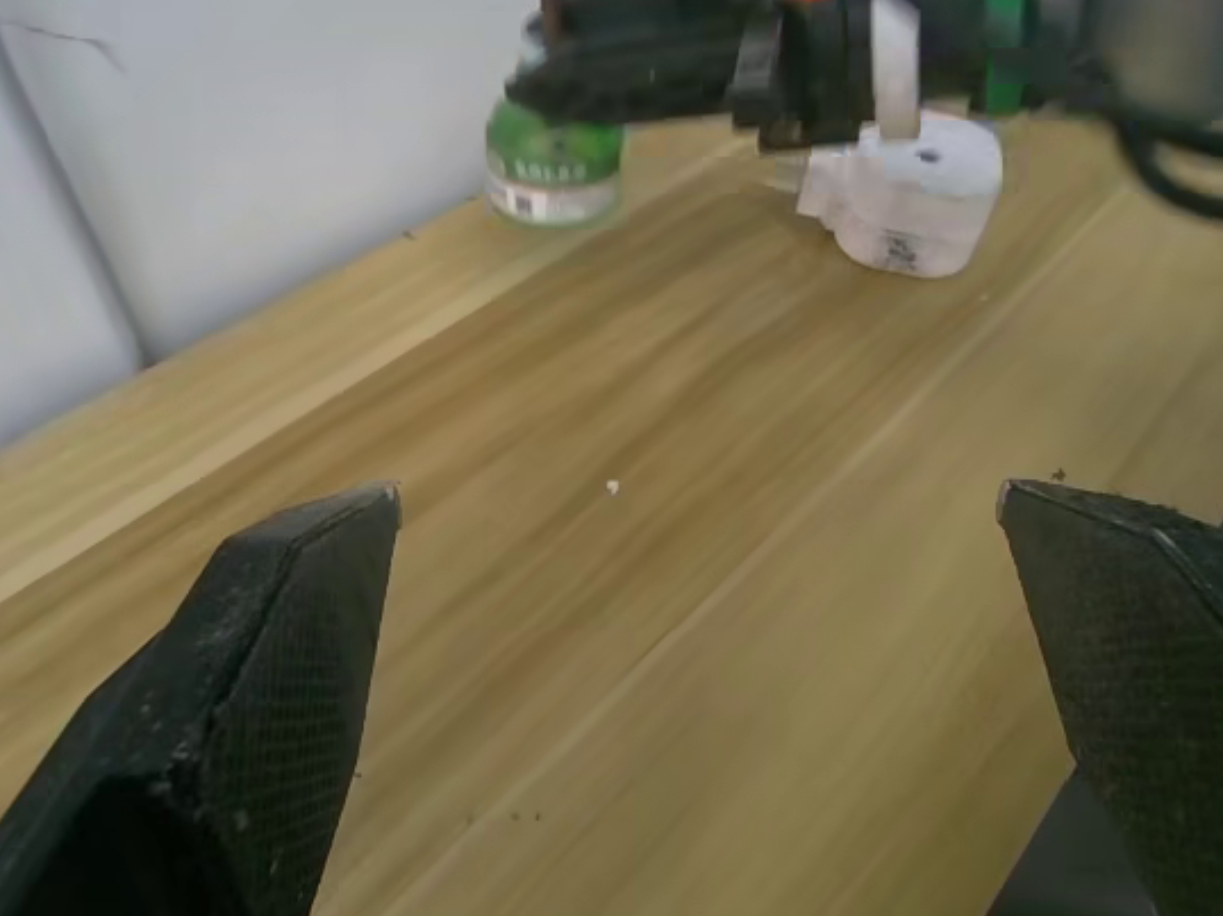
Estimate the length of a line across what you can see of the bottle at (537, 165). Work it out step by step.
Real size ≈ 5.1 cm
Edges: (484, 151), (618, 187)
Apparent size = √((618 − 484)² + (187 − 151)²) = 139 px
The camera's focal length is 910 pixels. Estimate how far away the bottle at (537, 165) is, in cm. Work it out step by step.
Depth = focal length × real size / apparent size = 910 × 5.1 / 139 = 33.4 cm
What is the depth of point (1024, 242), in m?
0.380
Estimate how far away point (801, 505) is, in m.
0.288
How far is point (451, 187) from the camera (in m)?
0.407
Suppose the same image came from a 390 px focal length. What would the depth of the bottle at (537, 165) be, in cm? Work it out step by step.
Depth = focal length × real size / apparent size = 390 × 5.1 / 139 = 14.3 cm
